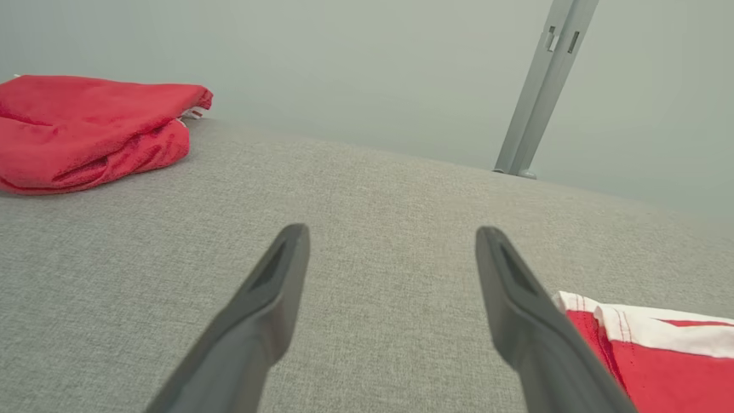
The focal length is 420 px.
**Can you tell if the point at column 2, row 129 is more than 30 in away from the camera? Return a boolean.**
false

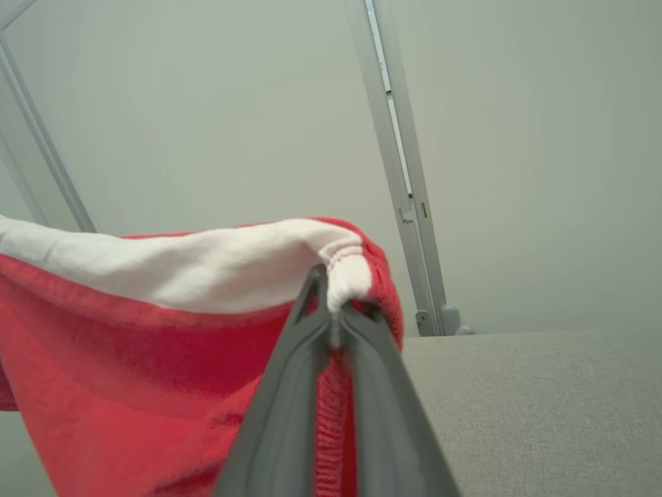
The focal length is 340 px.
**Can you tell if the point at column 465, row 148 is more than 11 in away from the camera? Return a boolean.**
true

